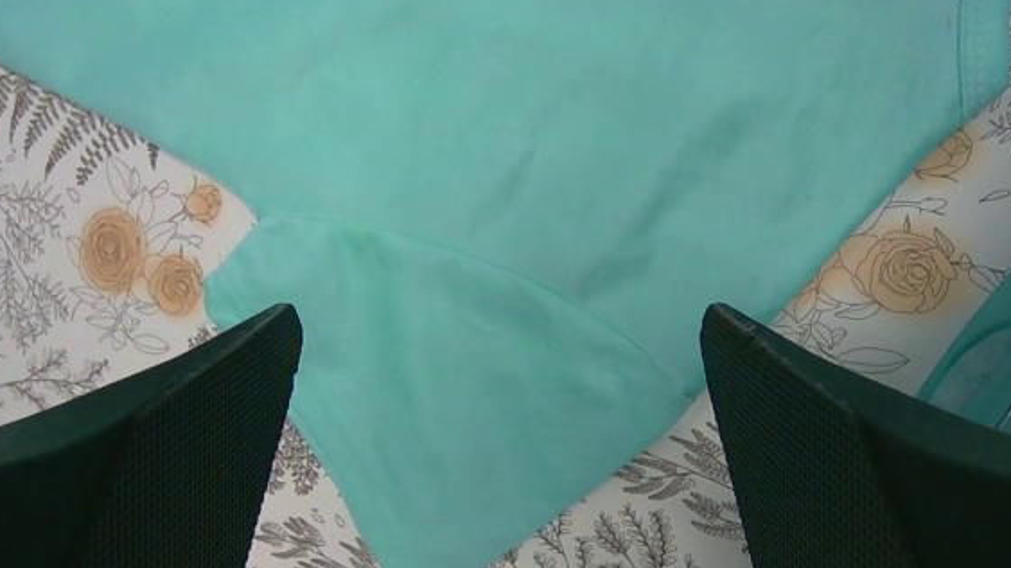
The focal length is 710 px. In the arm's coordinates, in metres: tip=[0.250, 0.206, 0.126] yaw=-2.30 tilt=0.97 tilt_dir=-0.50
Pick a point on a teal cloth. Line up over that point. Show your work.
Teal cloth: at (553, 71)
Spot straight below the gripper: (602, 301)
Offset right in the image ≈ -0.017 m
Offset up in the image ≈ 0.085 m
Image right, in the arm's axes = (cos(yaw), sin(yaw)) = (cos(-2.30), sin(-2.30)) = (-0.666, -0.746)
Image up, in the arm's axes = (-sin(yaw), cos(yaw)) = (0.746, -0.666)
Move = offset right · image right + offset up · image up = -0.017 · (-0.666, -0.746) + 0.085 · (0.746, -0.666) = (0.075, -0.044) m
New position = tip + move = (0.250, 0.206) + (0.075, -0.044) = (0.325, 0.162) m
Length of the move = √(0.075² + (-0.044)²) = 0.087 m
Lined up before the move (within 0.02 m)? 0.087 ≥ 0.02, so no
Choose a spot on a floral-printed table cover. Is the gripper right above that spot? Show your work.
Floral-printed table cover: at (76, 239)
Spot straight below the gripper: (602, 301)
Offset right in the image ≈ -0.254 m
Offset up in the image ≈ 0.026 m
Image right, in the arm's axes = (cos(yaw), sin(yaw)) = (cos(-2.30), sin(-2.30)) = (-0.666, -0.746)
Image up, in the arm's axes = (-sin(yaw), cos(yaw)) = (0.746, -0.666)
Move = offset right · image right + offset up · image up = -0.254 · (-0.666, -0.746) + 0.026 · (0.746, -0.666) = (0.189, 0.172) m
New position = tip + move = (0.250, 0.206) + (0.189, 0.172) = (0.439, 0.378) m
Length of the move = √(0.189² + 0.172²) = 0.256 m
Lined up (within 0.02 m)? 0.256 ≥ 0.02, so no
